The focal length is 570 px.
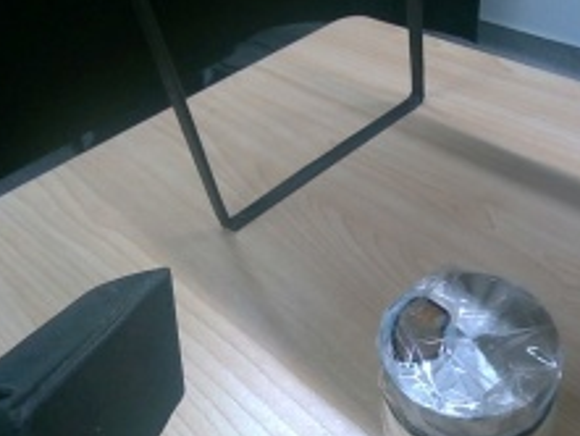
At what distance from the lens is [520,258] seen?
36.5 cm

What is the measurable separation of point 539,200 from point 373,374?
19.0 cm

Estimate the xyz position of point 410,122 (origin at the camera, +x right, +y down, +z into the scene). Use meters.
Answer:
(0.112, -0.088, 0.523)

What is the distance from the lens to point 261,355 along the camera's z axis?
0.36 metres

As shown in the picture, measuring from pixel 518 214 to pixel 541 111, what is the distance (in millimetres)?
148

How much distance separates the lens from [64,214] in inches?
20.52

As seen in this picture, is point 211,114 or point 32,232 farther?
point 211,114

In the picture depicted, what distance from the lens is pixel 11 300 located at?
0.45 meters

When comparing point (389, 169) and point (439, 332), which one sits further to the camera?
point (389, 169)

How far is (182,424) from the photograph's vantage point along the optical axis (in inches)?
13.00

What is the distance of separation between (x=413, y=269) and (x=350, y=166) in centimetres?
13.6

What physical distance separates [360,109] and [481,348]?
1.329ft

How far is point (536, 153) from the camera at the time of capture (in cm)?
44.7

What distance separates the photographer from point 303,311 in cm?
37.5

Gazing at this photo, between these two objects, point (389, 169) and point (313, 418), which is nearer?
point (313, 418)

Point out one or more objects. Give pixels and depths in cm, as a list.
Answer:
- foil-capped jar (471,424): 17.0 cm

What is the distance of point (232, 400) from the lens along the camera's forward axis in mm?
335

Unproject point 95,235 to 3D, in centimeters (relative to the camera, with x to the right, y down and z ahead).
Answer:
(-15.2, 1.5, 49.0)
